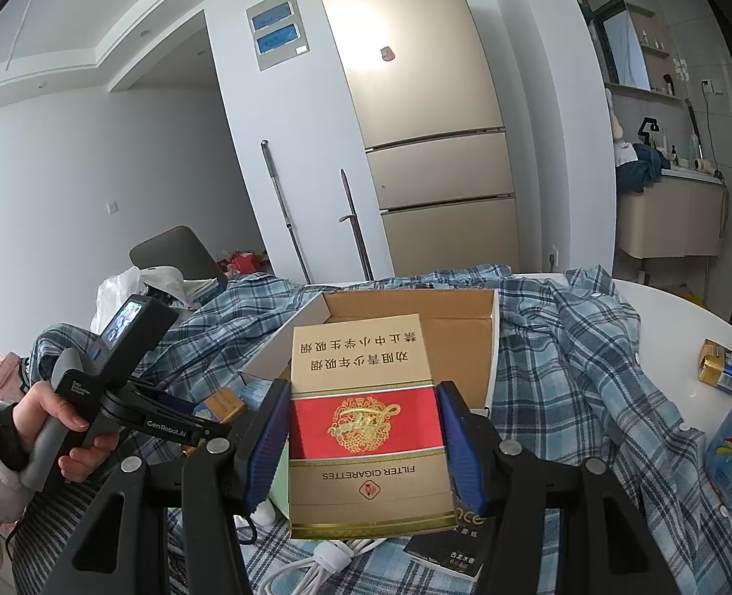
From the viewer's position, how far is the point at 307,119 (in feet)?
4.912

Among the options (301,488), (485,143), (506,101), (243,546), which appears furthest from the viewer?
(506,101)

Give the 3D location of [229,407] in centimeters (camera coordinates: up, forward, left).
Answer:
(-11.4, 28.5, 14.1)

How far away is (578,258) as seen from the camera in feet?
3.612

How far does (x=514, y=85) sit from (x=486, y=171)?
73.2cm

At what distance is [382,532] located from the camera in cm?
7.9

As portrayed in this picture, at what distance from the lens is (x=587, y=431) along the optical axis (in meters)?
0.178

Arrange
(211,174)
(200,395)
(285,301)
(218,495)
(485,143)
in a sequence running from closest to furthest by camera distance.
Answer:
(218,495) → (200,395) → (285,301) → (485,143) → (211,174)

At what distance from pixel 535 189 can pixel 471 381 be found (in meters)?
1.534

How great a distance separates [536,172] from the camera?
1.358 m

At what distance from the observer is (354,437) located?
0.099 m

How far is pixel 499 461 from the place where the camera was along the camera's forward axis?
68 mm

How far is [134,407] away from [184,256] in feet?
3.467

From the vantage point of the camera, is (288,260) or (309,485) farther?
(288,260)

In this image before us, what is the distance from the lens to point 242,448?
0.072 m

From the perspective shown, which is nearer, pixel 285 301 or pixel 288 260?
pixel 285 301

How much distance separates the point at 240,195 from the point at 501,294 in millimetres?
3570

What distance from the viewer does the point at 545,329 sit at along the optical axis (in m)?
0.298

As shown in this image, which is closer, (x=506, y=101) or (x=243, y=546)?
(x=243, y=546)

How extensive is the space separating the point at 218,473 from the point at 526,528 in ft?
0.239

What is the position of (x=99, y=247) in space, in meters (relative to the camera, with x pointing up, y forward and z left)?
(0.409, 1.730, 2.074)

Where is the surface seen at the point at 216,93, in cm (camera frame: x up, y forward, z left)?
(249.4, 284.1, 178.5)

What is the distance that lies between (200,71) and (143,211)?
63.52 inches
